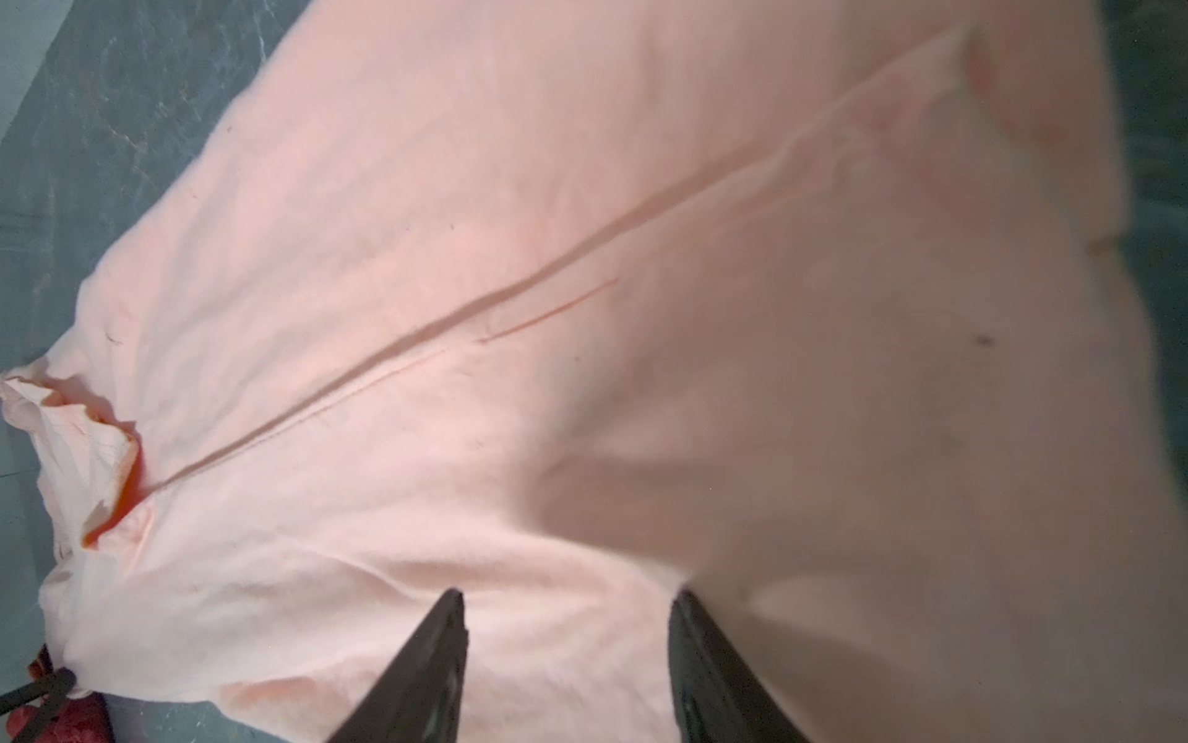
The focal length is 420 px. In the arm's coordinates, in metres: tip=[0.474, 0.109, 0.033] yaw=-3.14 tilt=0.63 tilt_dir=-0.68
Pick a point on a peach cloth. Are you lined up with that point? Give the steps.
Peach cloth: pixel (583, 305)
Going straight down, the gripper lands at: (599, 570)
Gap right in the image ≈ -0.003 m
Gap up in the image ≈ 0.065 m
Image right, in the arm's axes = (cos(yaw), sin(yaw)) = (cos(-3.14), sin(-3.14)) = (-1.000, -0.002)
Image up, in the arm's axes = (-sin(yaw), cos(yaw)) = (0.002, -1.000)
Move = gap right * image right + gap up * image up = -0.003 * (-1.000, -0.002) + 0.065 * (0.002, -1.000) = (0.003, -0.065) m
New position = tip + move = (0.474, 0.109) + (0.003, -0.065) = (0.477, 0.044) m
Distance to move = sqrt(0.003^2 + (-0.065)^2) = 0.065 m
Lined up (within 0.02 m)? 0.065 >= 0.02, so no
